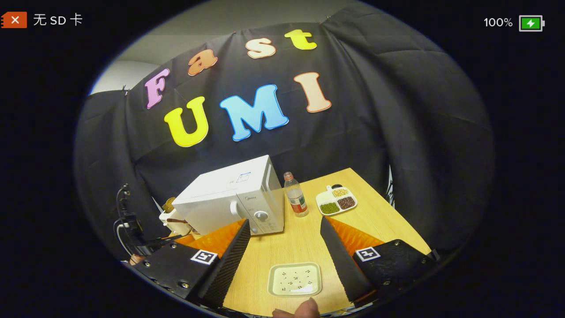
How far would I have to move to get from the bottle at pixel x=295, y=194 to the divided dish at pixel x=337, y=200 in a straight line? No need to be exact.
It comes to 185 mm.

What's the distance from my viewpoint to point x=348, y=223? No need to be exact.
It's 413 mm away.

Please compute the straight-line distance between point x=382, y=221 and point x=291, y=138. No need to be exact.
Straight line: 609 mm.

Pick the nearer of point x=332, y=75 and the divided dish at pixel x=337, y=200.
The divided dish at pixel x=337, y=200 sits closer.

What is the distance between point x=252, y=115 and point x=332, y=75, measured point to point? No need to be exact.
Roughly 544 mm.

Okay, how far behind point x=382, y=221 does point x=252, y=115 sit? No need to be exact.
341 mm behind.

Report the depth value at the bottle at pixel x=295, y=194. No need to be exact.
The camera is 482 mm from the bottle at pixel x=295, y=194.

300 mm — is point x=287, y=105 closer than that to the camera? (Y/N)
N

